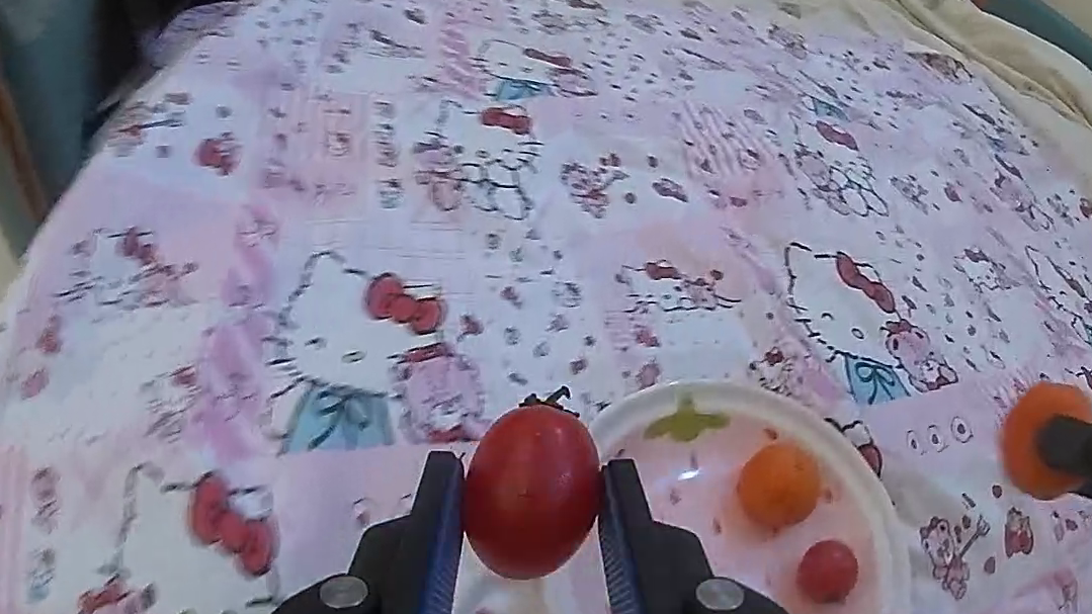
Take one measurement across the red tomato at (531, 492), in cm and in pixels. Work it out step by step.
Physical size ≈ 3.6 cm
Edges: (531, 403), (531, 578)
Size in the image = 578 − 403 = 175 px
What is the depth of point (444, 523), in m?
0.097
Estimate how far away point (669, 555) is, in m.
0.088
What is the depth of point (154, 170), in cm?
32.2
